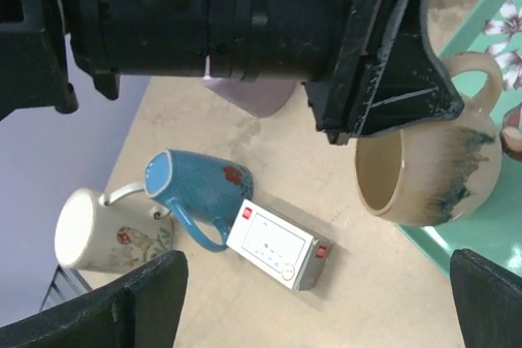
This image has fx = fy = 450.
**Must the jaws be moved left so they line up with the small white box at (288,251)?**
Yep.

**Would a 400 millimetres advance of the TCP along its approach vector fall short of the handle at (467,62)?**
Nope.

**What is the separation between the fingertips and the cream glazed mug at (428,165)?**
156 millimetres.

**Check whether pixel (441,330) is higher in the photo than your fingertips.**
Nope.

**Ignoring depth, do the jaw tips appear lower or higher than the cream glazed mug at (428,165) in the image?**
Lower.

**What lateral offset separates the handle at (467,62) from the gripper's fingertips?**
Right by 88 millimetres.

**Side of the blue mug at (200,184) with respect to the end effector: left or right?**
Left.

